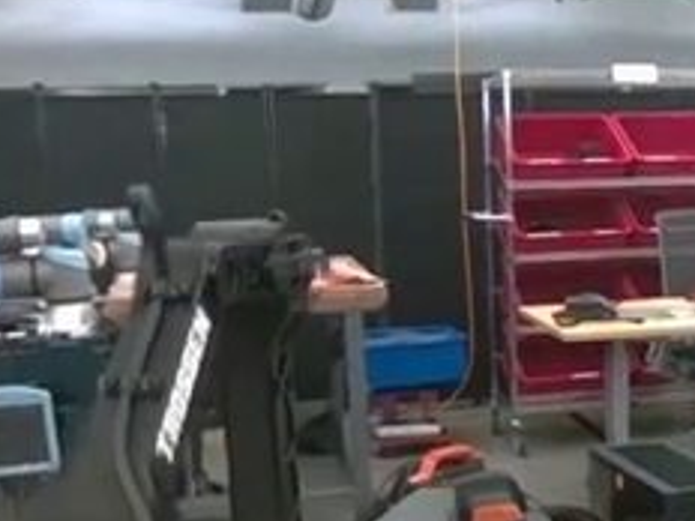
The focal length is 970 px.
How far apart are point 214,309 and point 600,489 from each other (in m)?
2.190

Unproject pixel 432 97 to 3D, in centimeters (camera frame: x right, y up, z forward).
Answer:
(43.9, 79.6, 486.1)

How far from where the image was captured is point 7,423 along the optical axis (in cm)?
259.3

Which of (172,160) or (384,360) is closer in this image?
(384,360)

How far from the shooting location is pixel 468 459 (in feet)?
7.640

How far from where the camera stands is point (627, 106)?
459.9 centimetres

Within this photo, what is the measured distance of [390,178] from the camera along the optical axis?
4869mm

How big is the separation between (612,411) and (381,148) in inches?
79.10

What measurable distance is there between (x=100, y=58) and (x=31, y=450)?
10.633 feet

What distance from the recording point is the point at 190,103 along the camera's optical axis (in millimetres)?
4958

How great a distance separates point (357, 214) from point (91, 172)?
50.04 inches

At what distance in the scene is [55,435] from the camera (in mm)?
2612

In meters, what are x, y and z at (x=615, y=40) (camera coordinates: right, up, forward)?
(1.486, 1.212, 5.295)

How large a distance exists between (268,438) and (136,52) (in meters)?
5.015

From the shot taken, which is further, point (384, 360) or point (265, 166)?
point (265, 166)

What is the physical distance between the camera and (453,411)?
4.507 m

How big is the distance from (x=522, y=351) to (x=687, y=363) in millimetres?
699

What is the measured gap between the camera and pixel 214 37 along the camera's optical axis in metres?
5.416

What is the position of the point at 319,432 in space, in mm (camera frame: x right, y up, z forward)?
(-91, -615, 3460)

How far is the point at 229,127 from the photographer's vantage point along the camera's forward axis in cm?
493.1
